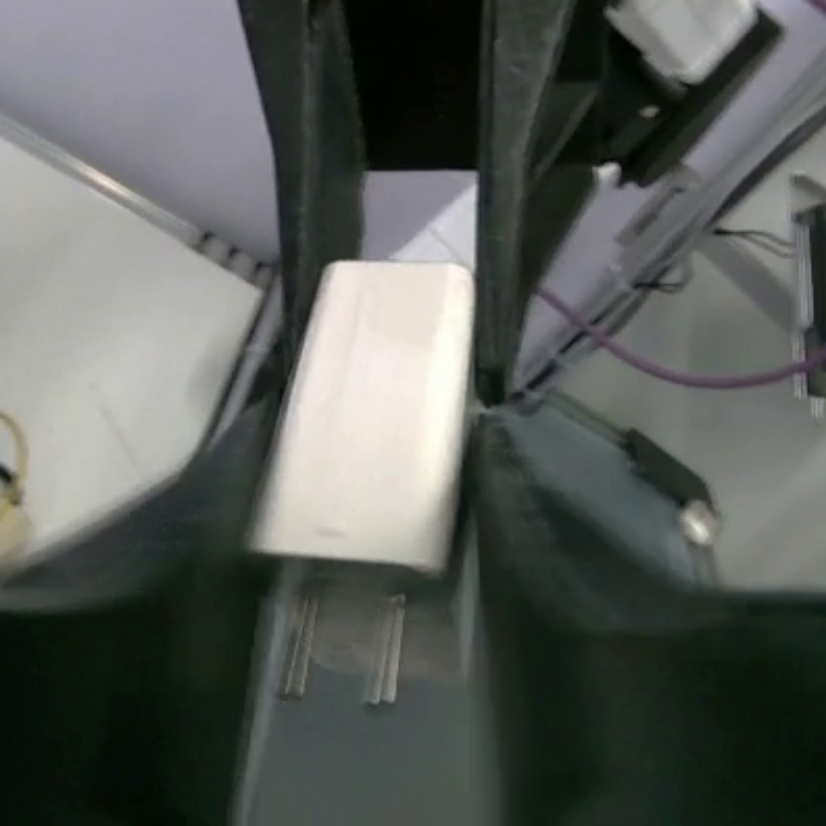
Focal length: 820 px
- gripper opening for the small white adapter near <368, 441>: 2.8 centimetres.
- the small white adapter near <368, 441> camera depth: 12.3 centimetres.
